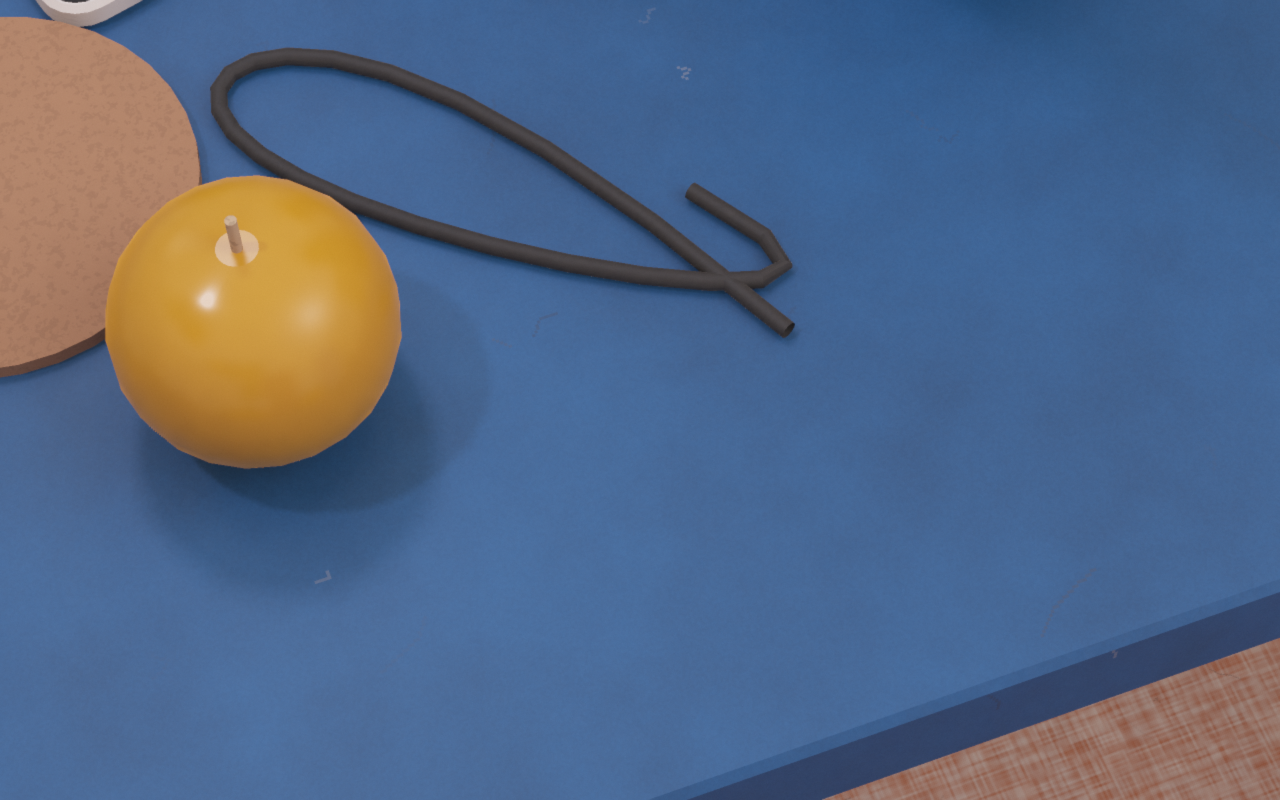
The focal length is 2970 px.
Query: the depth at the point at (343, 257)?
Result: The distance between the lens and the point at (343, 257) is 61.2 cm.
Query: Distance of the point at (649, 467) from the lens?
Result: Seen from the camera, the point at (649, 467) lies at a depth of 64.4 cm.
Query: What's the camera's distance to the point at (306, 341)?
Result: The point at (306, 341) has a depth from the camera of 60.3 cm.
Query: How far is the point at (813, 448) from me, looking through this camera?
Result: The distance between the lens and the point at (813, 448) is 64.6 cm.
